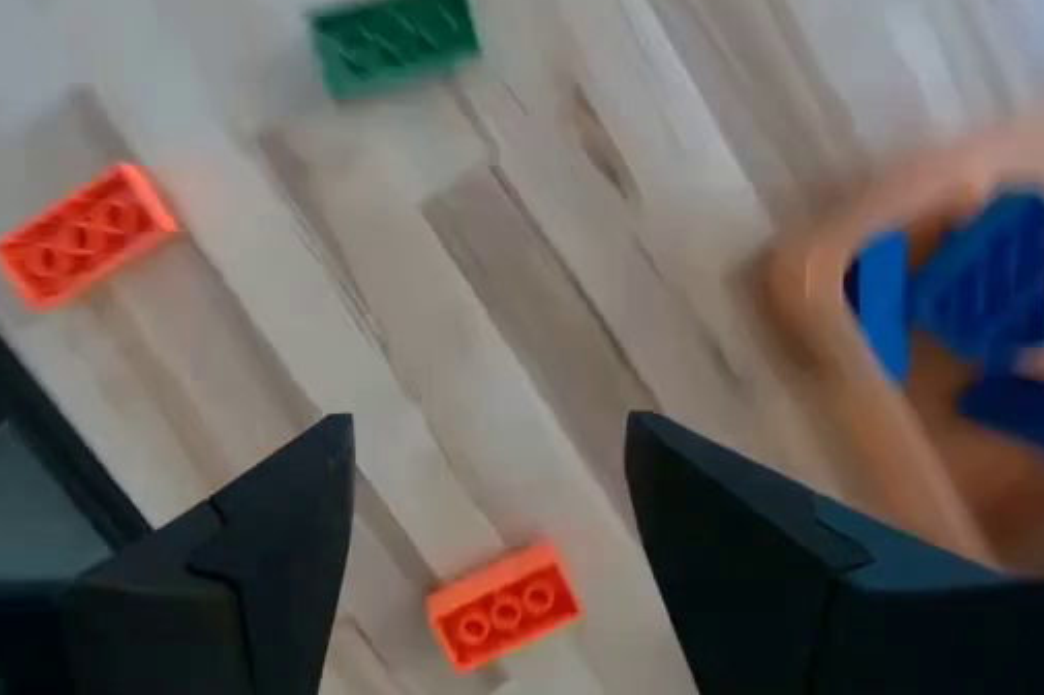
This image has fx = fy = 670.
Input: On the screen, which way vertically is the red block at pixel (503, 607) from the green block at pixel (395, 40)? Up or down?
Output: down
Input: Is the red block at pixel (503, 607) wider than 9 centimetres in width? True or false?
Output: False
